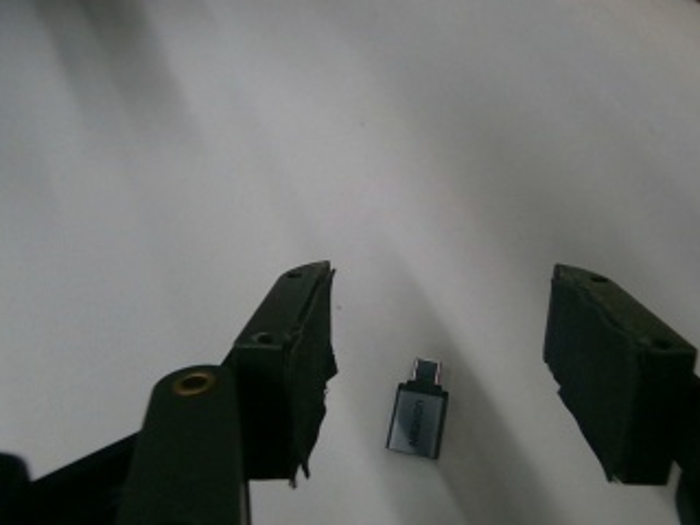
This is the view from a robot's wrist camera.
Operator: Of the spot at pixel x=683, y=346 and the spot at pixel x=534, y=239, is the latter farther from the camera? Return JSON.
Robot: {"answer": true}
Operator: Identify whichever of the spot at pixel x=364, y=189 and the spot at pixel x=596, y=423 lies farther from the camera. Return JSON.
Robot: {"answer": "spot at pixel x=364, y=189"}
Operator: Along the viewing direction, how far away is the spot at pixel x=480, y=103? (Unit: mm) Return JSON.
Robot: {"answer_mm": 177}
Operator: What's the distance to the spot at pixel x=405, y=189 from the camera position? (Unit: mm) Return JSON.
Robot: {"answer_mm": 167}
Operator: Does the spot at pixel x=169, y=274 fall at a range of less than 270 mm from the camera? Return JSON.
Robot: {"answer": true}
